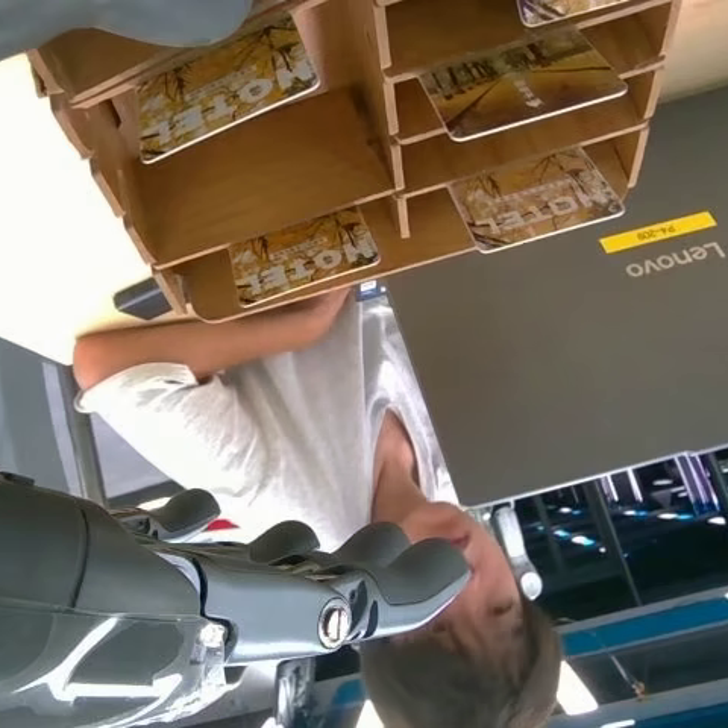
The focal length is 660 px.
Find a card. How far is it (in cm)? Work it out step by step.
Pixel: (251, 75)
Edge pixels: (140, 123), (305, 50)
Apparent span = sqrt((305 - 140)**2 + (123 - 50)**2) = 180 px
True span ~ 5.0 cm
Distance = focal length * true span / apparent span = 660 * 5.0 / 180 = 18.3 cm
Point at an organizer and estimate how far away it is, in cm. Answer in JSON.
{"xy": [352, 147], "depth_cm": 24.1}
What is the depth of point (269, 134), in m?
0.250
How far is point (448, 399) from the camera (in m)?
0.385
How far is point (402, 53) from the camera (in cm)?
20.0
